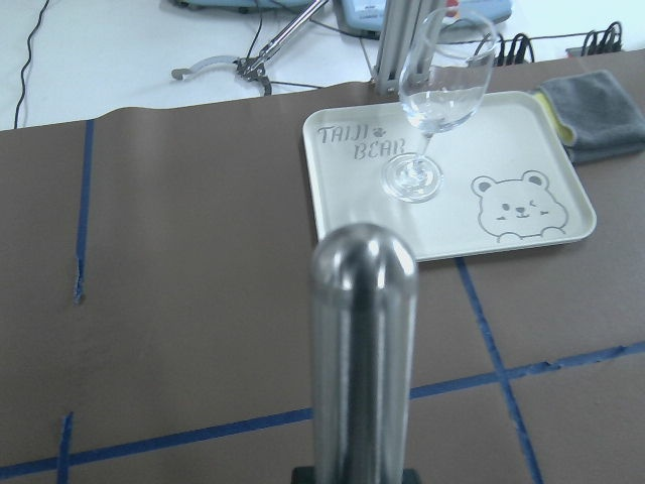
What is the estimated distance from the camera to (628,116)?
0.583 metres

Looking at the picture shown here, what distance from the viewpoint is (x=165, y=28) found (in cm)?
83.7

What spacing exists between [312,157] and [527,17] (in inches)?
22.86

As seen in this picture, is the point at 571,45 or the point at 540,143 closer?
the point at 540,143

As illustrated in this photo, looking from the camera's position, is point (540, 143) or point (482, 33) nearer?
point (482, 33)

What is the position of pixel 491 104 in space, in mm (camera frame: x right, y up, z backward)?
(219, 182, -609)

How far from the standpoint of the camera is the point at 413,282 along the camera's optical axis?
0.101m

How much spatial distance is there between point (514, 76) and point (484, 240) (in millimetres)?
270

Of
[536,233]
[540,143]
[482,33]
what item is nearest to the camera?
[482,33]

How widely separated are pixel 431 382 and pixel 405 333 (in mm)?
367

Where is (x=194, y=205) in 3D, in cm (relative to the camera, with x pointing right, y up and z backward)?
(-14.6, 4.5, -53.2)

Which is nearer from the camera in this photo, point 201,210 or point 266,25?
point 201,210

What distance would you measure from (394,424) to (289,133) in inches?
20.17

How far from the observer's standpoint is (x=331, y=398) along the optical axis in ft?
0.343

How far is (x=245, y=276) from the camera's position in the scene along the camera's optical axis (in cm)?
49.1

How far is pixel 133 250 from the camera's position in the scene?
50.3 centimetres

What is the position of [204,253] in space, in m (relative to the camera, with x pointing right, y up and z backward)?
(-0.127, -0.009, -0.503)

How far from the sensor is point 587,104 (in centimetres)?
59.7

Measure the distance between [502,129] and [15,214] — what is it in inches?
22.98

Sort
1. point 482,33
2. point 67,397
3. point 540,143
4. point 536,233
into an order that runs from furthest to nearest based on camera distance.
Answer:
point 540,143 > point 536,233 > point 67,397 > point 482,33

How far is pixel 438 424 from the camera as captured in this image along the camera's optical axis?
42.3cm

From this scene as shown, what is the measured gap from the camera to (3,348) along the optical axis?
0.449 meters

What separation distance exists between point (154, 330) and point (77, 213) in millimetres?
174
